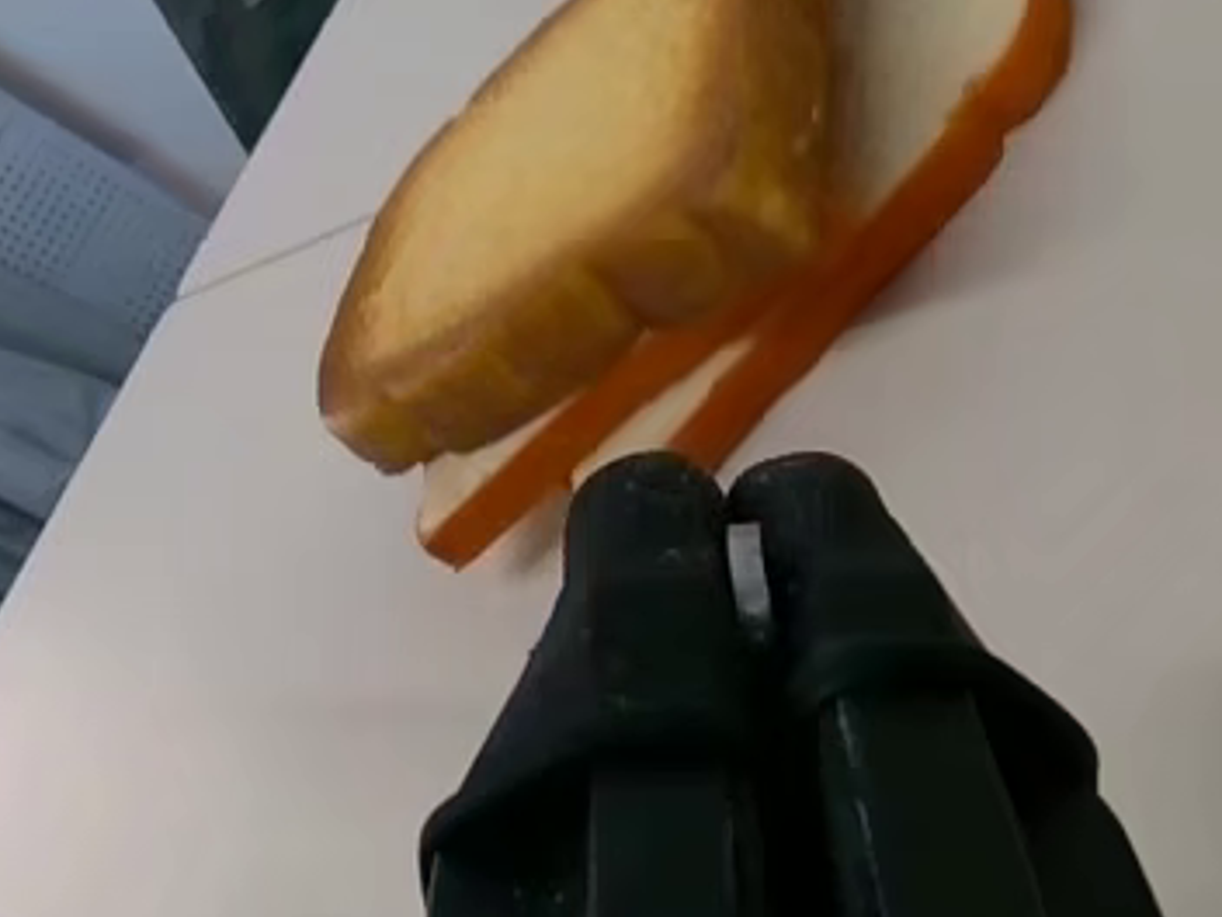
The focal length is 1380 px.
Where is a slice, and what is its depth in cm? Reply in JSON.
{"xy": [633, 178], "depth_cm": 23.4}
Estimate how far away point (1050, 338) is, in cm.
20.6
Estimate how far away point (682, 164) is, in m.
0.223
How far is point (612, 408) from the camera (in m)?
0.257
